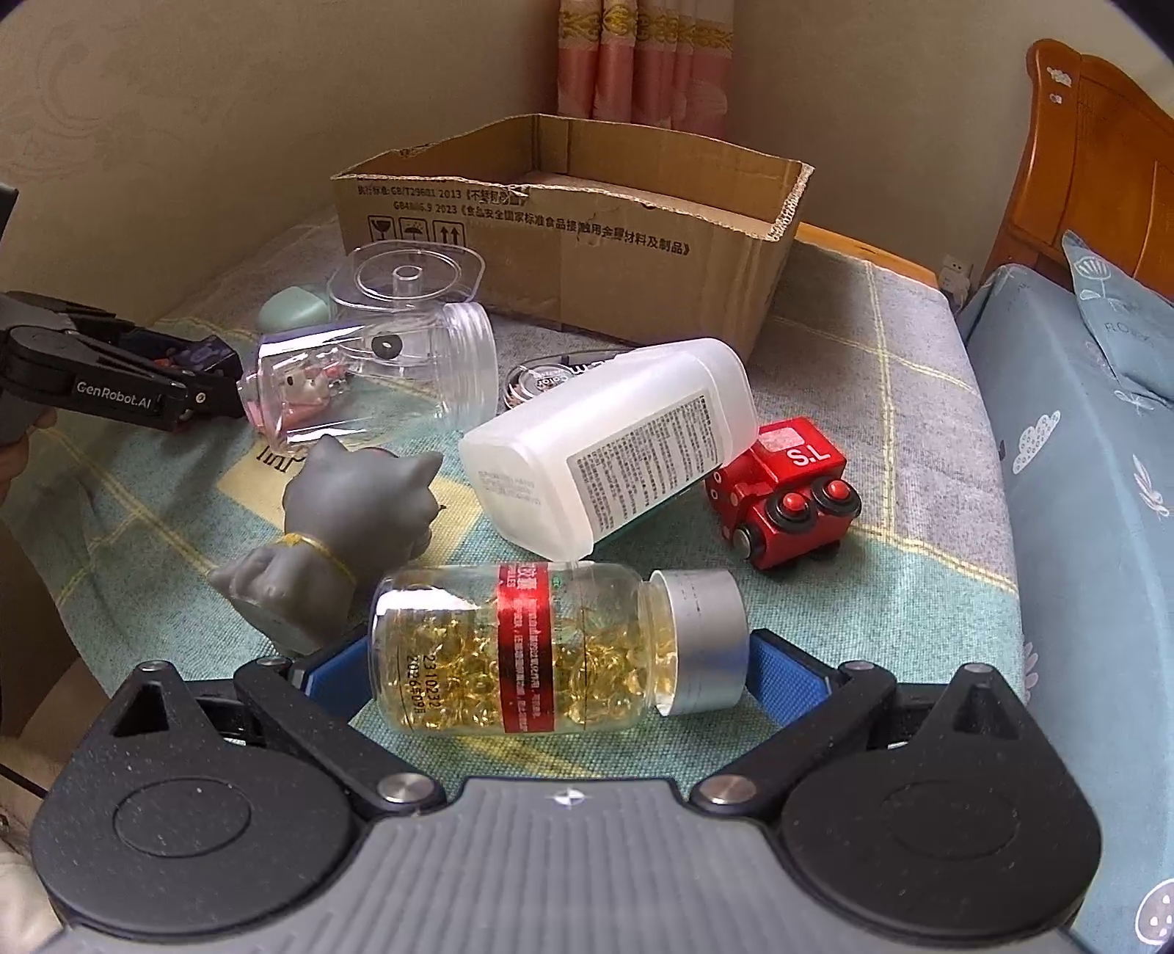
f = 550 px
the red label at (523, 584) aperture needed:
1.1 cm
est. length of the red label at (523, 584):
3.9 cm
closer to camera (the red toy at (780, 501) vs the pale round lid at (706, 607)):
the pale round lid
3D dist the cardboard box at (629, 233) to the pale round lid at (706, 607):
18.0 cm
